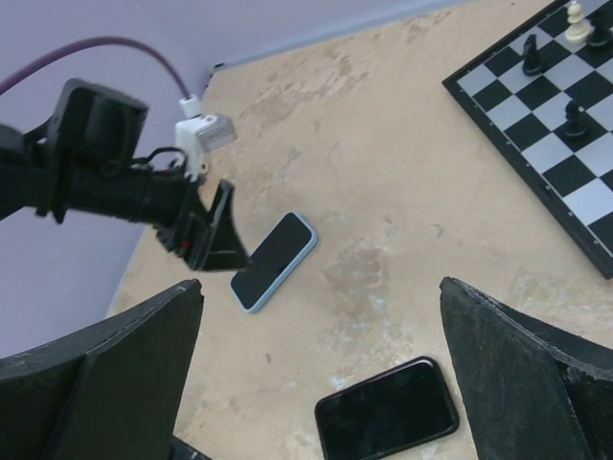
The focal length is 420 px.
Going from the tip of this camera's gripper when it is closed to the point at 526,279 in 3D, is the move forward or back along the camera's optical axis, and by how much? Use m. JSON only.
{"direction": "forward", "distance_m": 0.249}

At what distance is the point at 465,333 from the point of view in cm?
11.9

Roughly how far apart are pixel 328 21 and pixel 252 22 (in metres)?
0.17

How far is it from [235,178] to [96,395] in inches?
27.09

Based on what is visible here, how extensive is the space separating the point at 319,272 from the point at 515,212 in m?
0.25

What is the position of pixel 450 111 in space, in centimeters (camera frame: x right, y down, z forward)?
(18.7, -15.3, 53.3)

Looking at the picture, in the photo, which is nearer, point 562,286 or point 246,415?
point 562,286

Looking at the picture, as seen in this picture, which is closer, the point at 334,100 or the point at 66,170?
the point at 66,170

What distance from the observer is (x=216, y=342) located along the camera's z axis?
2.003ft

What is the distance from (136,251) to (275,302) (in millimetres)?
411

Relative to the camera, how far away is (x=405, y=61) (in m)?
0.62

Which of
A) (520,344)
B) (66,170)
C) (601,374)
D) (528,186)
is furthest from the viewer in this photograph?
(528,186)

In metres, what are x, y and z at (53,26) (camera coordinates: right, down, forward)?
(-0.467, -0.375, 0.781)

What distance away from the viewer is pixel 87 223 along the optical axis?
83.9cm

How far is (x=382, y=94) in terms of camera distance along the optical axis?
2.031 feet

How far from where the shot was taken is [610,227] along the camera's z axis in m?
0.35

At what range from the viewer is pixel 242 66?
906mm

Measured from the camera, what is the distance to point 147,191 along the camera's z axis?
0.42 metres

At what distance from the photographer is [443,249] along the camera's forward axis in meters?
0.46

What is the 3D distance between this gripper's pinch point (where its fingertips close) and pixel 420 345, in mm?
321

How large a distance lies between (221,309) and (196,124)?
12.04 inches

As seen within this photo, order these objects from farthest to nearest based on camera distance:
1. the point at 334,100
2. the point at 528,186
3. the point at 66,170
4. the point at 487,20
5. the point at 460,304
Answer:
the point at 334,100 → the point at 487,20 → the point at 528,186 → the point at 66,170 → the point at 460,304

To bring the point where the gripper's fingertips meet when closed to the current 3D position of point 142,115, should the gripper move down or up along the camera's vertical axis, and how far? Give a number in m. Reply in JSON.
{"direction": "up", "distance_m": 0.133}

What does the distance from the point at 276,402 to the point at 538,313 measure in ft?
1.03

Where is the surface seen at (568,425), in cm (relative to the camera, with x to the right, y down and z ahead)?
(4.5, 3.3, 6.8)

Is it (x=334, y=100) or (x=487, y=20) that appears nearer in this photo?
(x=487, y=20)

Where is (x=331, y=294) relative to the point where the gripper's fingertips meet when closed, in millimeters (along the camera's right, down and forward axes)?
(29, 54, 377)
